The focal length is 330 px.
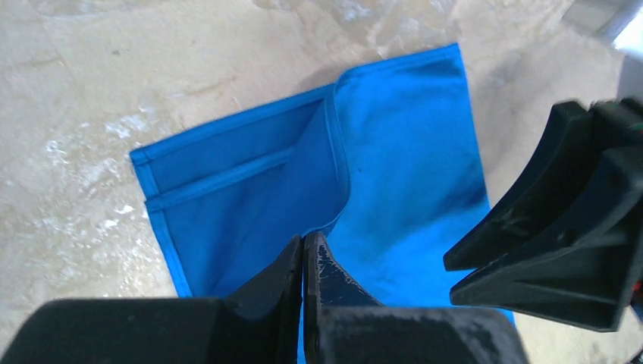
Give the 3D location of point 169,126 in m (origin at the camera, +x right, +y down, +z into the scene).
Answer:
(-0.097, -0.036, 0.200)

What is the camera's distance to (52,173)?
18.6cm

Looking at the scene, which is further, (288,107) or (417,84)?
(417,84)

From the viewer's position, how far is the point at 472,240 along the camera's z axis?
8.08 inches

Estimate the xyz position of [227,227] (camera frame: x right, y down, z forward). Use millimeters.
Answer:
(-66, 28, 215)

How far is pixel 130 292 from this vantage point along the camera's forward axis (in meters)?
0.205

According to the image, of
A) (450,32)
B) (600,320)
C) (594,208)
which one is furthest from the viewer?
(450,32)

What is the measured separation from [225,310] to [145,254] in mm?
199

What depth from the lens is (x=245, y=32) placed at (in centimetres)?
20.7

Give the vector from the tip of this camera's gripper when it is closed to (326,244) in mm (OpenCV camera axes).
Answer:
(8, -1, -17)

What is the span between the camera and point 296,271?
0.102 meters

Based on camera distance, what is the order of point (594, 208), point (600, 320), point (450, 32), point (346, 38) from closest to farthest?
1. point (594, 208)
2. point (600, 320)
3. point (346, 38)
4. point (450, 32)

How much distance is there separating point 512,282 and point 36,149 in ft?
0.904

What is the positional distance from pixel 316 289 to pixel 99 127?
178 millimetres

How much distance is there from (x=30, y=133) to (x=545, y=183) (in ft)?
0.934

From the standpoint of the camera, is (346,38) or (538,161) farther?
(346,38)

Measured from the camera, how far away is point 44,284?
7.51 inches

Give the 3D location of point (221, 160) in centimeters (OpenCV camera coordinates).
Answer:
(-6.8, -1.6, 21.0)

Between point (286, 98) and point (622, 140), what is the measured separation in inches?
7.00

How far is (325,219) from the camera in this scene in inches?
8.47

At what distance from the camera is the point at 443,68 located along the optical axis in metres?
0.243

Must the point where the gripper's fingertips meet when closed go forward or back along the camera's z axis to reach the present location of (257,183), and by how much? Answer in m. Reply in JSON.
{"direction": "forward", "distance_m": 0.070}

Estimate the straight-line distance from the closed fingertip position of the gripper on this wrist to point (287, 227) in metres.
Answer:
0.069

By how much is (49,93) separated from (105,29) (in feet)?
0.157

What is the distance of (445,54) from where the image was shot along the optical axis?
9.51 inches

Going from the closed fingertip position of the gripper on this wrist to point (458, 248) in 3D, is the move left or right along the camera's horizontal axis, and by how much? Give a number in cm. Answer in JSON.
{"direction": "right", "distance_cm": 9.4}
